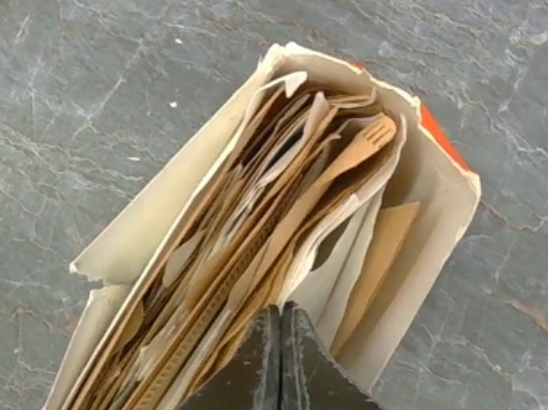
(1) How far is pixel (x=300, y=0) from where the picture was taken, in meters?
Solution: 0.271 m
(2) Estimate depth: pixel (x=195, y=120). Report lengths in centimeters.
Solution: 26.3 cm
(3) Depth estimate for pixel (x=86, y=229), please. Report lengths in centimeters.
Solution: 25.6 cm
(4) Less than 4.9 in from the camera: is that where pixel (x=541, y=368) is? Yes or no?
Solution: No
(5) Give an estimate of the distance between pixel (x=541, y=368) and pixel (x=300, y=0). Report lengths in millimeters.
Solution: 194 mm
